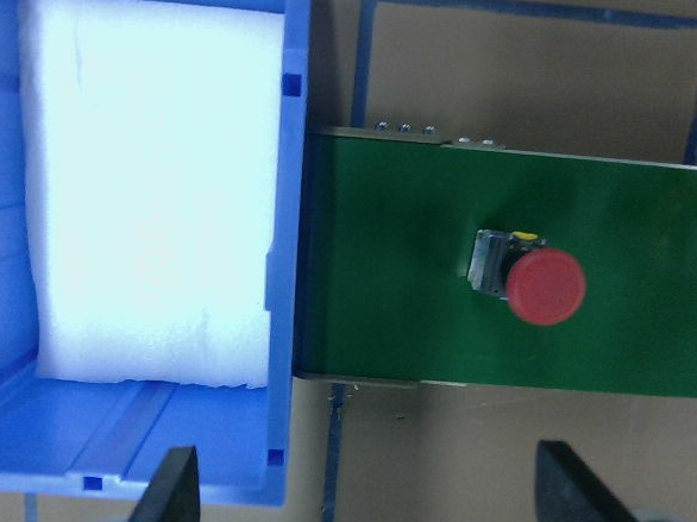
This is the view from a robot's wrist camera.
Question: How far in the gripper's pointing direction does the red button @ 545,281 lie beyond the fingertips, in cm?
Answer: Depth-wise, along the approach, the red button @ 545,281 lies in front of the fingers by 12.2 centimeters.

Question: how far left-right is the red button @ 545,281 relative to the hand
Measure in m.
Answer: Taken left-right from the claw, the red button @ 545,281 is located 0.100 meters right.

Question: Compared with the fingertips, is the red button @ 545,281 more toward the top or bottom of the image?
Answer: The red button @ 545,281 is closer to the top edge than the fingertips.

